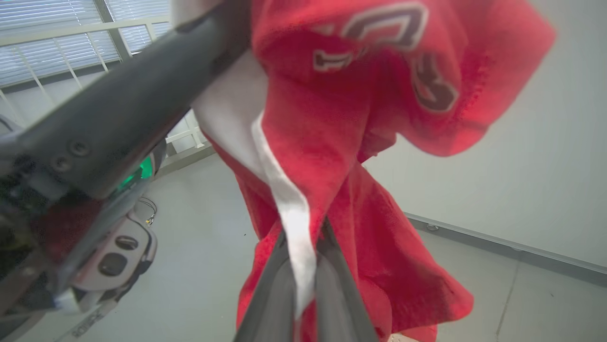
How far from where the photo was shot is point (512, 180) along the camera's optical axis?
55.8 cm

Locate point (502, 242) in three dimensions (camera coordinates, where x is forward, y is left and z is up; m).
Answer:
(0.643, -0.563, -0.148)

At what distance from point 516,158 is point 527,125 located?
8.2 centimetres

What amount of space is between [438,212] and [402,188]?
134 mm

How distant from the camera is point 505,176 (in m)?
0.57

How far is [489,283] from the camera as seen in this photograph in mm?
566

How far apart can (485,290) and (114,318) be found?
97.3 cm

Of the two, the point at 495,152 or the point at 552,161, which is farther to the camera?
the point at 495,152

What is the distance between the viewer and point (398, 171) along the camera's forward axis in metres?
0.77

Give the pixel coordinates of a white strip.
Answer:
(296, 246)

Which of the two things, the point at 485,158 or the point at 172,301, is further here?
the point at 172,301

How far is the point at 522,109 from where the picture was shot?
0.48 metres

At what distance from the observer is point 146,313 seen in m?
0.62

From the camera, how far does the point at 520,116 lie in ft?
1.61

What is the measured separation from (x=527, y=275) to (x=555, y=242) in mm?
105

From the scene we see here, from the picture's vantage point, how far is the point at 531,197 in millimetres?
545

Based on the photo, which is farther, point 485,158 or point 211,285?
point 211,285

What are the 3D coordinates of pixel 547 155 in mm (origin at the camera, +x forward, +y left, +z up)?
(489, -535, 78)
